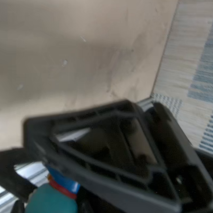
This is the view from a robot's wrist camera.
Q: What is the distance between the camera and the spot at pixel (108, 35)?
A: I'd say 340 mm.
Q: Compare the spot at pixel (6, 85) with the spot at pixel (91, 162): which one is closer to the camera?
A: It looks like the spot at pixel (91, 162) is nearer.
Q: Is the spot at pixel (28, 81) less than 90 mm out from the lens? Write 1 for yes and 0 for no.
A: 0
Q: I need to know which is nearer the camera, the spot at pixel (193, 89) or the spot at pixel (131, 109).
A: The spot at pixel (131, 109), it seems.
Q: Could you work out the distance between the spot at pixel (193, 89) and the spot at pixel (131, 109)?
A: Approximately 662 mm.
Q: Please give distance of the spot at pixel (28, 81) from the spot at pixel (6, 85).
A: Close to 31 mm.
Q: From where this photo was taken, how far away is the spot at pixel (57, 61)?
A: Depth: 241 mm.
